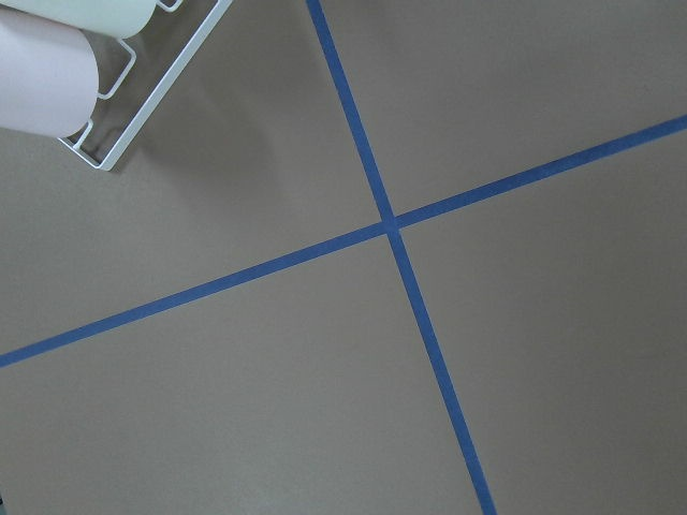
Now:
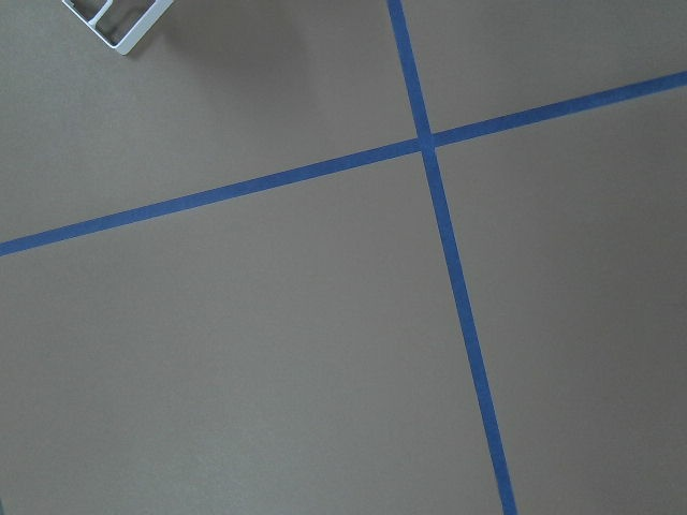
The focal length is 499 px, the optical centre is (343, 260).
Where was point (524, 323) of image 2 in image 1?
[502, 387]
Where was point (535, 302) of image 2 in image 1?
[510, 365]
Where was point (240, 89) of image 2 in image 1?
[215, 192]
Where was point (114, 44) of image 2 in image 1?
[98, 163]
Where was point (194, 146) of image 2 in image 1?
[179, 247]
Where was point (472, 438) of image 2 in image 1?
[465, 500]
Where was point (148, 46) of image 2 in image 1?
[129, 161]
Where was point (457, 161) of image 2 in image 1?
[421, 239]
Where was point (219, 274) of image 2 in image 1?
[212, 363]
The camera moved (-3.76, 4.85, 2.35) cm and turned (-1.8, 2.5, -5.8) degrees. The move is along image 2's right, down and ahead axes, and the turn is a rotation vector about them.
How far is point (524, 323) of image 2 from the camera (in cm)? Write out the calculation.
In image 1: (502, 387)
Lens distortion: small
Without the rotation = (502, 387) rotated by (1.8, -2.5, 5.8) degrees = (465, 383)
Disparity in y = 383 - 323 = 60 px
Pixels from centre = 383 - 260 = 123 px
Depth = (focal length · move down - pixels from centre · move ahead) / disparity = (499 · 4.85 - 123 · 2.35) / 60 = (2420.15 - 289.05) / 60 = 2131.1 / 60 = 35.5 cm
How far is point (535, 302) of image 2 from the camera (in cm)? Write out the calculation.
In image 1: (510, 365)
Lens distortion: small
Without the rotation = (510, 365) rotated by (1.8, -2.5, 5.8) degrees = (475, 362)
Disparity in x = 475 - 535 = -60 px
Pixels from centre = 475 - 343 = 132 px
Depth = (focal length · move right - pixels from centre · move ahead) / disparity = (499 · (-3.76) - 132 · 2.35) / (-60) = (-1876.24 - 310.2) / (-60) = -2186.44 / (-60) = 36.4 cm
